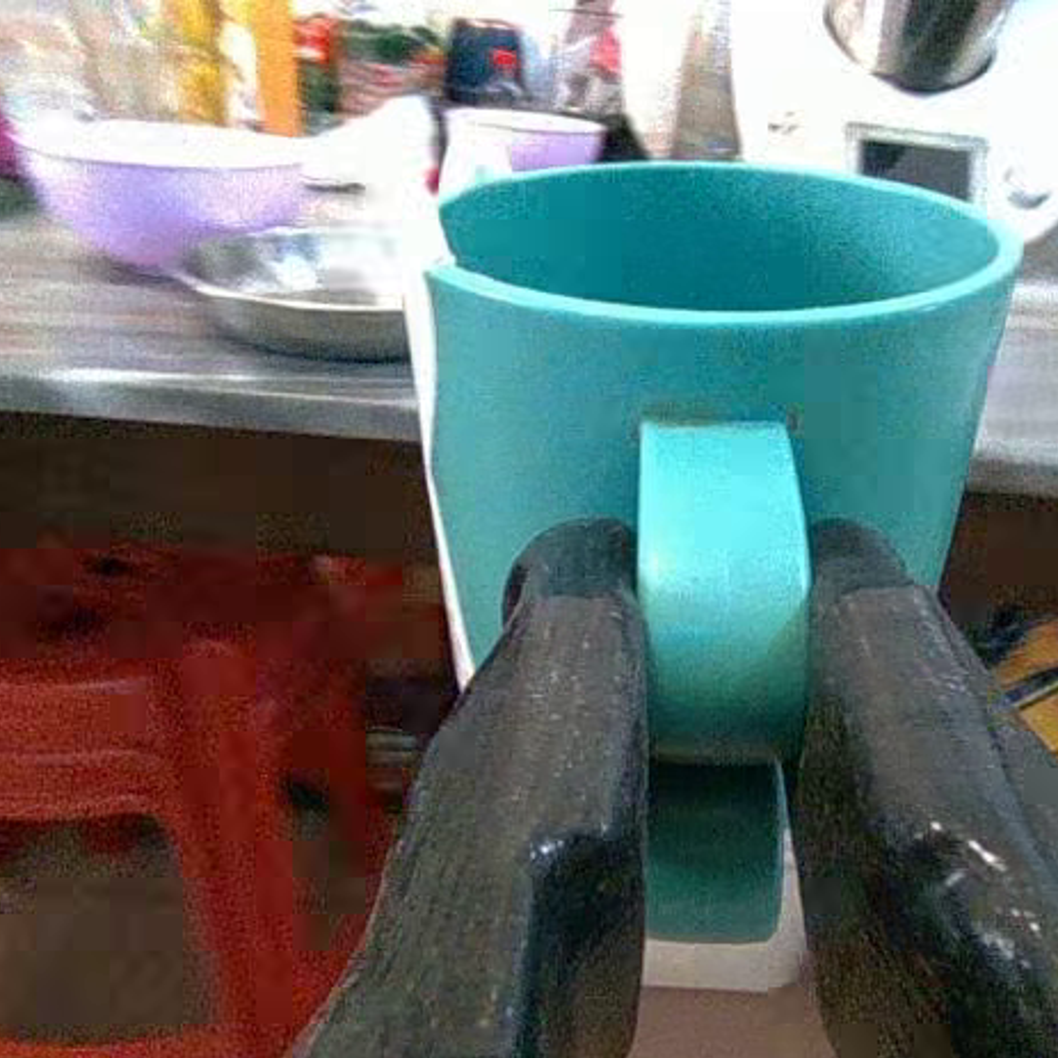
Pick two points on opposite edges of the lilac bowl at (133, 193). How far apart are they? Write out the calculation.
Real size ≈ 13.2 cm
Edge pixels: (37, 193), (302, 193)
Apparent size = 302 - 37 = 265 px
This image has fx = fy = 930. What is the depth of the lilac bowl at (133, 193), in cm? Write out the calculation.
Distance from the camera = focal length · real size / apparent size = 930 · 13.2 / 265 = 46.3 cm
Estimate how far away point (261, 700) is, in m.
0.654
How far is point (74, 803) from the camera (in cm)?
62.1
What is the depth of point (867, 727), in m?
0.063
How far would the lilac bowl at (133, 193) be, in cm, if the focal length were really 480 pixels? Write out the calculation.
Distance from the camera = focal length · real size / apparent size = 480 · 13.2 / 265 = 23.9 cm
